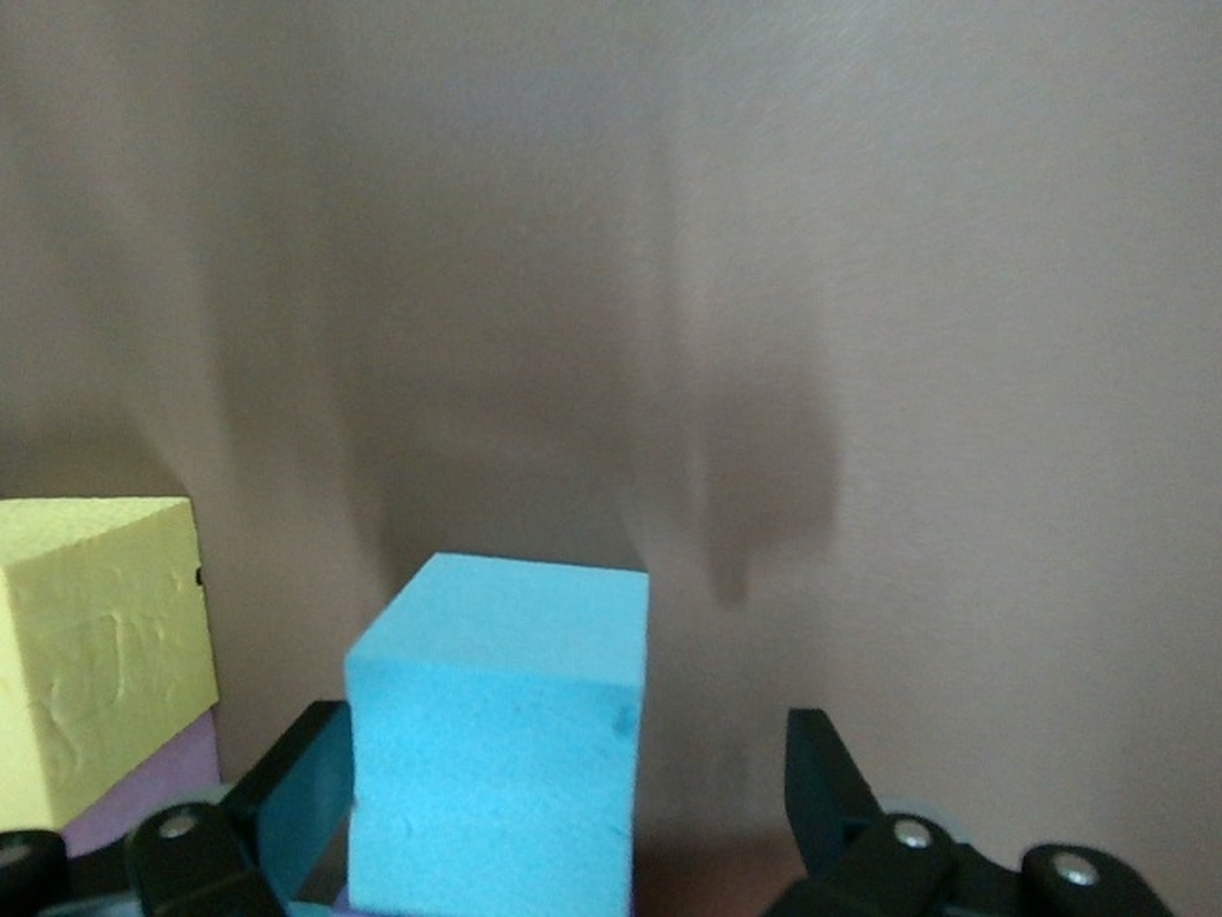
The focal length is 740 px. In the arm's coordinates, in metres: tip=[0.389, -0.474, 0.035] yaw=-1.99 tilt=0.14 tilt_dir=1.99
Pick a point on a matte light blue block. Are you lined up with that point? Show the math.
Matte light blue block: pixel (501, 747)
Where the gripper would land: (570, 746)
Gap right in the picture ≈ -0.010 m
Gap up in the picture ≈ 0.013 m
Picture right, in the arm's axes = (cos(yaw), sin(yaw)) = (cos(-1.99), sin(-1.99)) = (-0.407, -0.913)
Picture up, in the arm's axes = (-sin(yaw), cos(yaw)) = (0.913, -0.407)
Move = gap right * picture right + gap up * picture up = -0.010 * (-0.407, -0.913) + 0.013 * (0.913, -0.407) = (0.016, 0.004) m
Target = tip + move = (0.389, -0.474) + (0.016, 0.004) = (0.405, -0.470) m
Distance to move = sqrt(0.016^2 + 0.004^2) = 0.016 m
Lined up (within 0.02 m)? 0.016 < 0.02, so yes
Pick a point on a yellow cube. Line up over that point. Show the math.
Yellow cube: pixel (102, 652)
Where the gripper would land: (570, 746)
Gap right in the picture ≈ -0.113 m
Gap up in the picture ≈ 0.018 m
Picture right, in the arm's axes = (cos(yaw), sin(yaw)) = (cos(-1.99), sin(-1.99)) = (-0.407, -0.913)
Picture up, in the arm's axes = (-sin(yaw), cos(yaw)) = (0.913, -0.407)
Move = gap right * picture right + gap up * picture up = -0.113 * (-0.407, -0.913) + 0.018 * (0.913, -0.407) = (0.062, 0.096) m
Target = tip + move = (0.389, -0.474) + (0.062, 0.096) = (0.451, -0.378) m
Distance to move = sqrt(0.062^2 + 0.096^2) = 0.114 m
Lined up before moving (within 0.02 m)? 0.114 >= 0.02, so no
